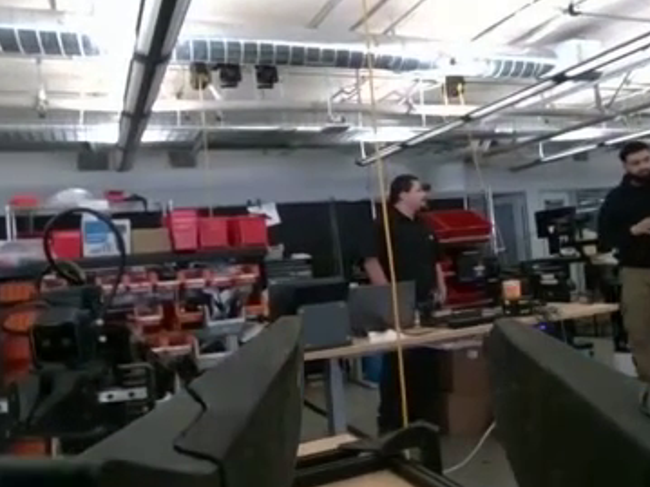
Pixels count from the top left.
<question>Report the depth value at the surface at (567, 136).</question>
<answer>5421 mm</answer>
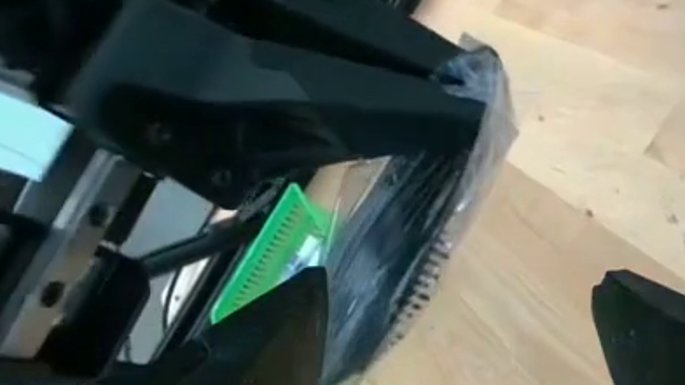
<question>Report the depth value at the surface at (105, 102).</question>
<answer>114 mm</answer>
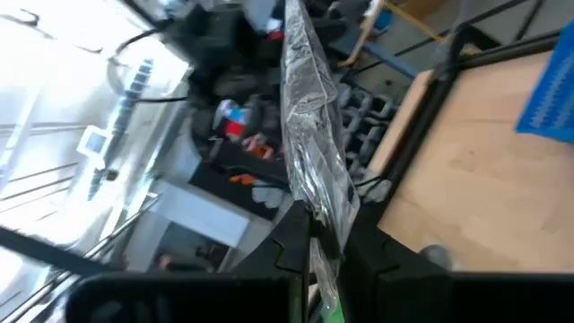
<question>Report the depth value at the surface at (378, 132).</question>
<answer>2314 mm</answer>
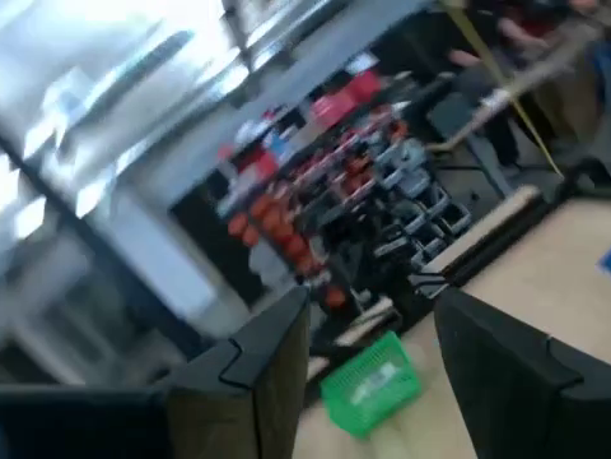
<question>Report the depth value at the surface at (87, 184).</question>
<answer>4013 mm</answer>
